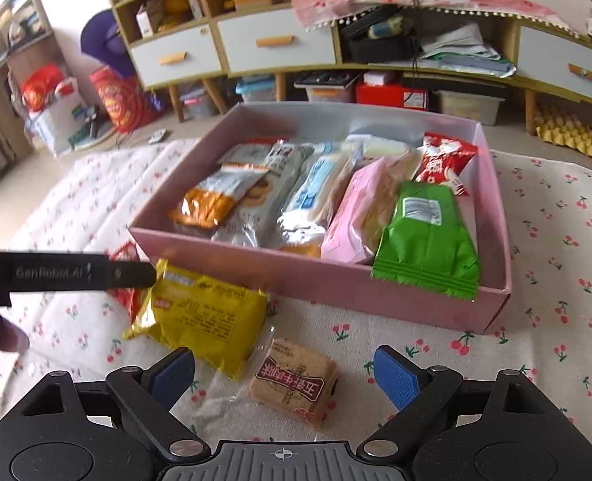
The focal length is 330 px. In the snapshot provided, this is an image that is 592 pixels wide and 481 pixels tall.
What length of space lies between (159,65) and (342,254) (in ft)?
3.981

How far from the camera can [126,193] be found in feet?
1.138

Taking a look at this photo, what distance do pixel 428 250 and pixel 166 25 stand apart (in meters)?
1.258

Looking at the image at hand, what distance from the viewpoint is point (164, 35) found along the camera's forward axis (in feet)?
3.099

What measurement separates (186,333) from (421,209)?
150mm

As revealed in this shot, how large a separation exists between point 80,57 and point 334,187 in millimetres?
1899

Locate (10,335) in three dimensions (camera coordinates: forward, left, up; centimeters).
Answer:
(12.2, 15.2, -4.6)

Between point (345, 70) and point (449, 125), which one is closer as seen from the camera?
point (449, 125)

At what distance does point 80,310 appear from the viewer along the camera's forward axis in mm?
236

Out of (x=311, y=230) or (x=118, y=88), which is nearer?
(x=311, y=230)

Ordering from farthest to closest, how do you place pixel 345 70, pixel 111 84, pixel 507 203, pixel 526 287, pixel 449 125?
pixel 111 84 > pixel 345 70 > pixel 449 125 > pixel 507 203 > pixel 526 287

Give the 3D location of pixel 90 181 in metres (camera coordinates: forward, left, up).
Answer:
(0.396, 0.286, 0.090)

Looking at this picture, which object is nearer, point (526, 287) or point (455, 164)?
point (526, 287)

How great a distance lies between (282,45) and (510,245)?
0.948m

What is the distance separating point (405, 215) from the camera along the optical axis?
16.9 centimetres

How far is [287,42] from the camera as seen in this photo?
88.6cm

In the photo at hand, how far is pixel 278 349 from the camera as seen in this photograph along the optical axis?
17.2cm

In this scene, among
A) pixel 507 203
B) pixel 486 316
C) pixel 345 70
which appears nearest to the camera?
pixel 486 316

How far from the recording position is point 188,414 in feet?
0.549

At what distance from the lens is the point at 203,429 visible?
161 millimetres

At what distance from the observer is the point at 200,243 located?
7.88 inches

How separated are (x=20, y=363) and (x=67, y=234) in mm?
166

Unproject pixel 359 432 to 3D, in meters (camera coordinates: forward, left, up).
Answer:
(0.152, -0.034, -0.100)
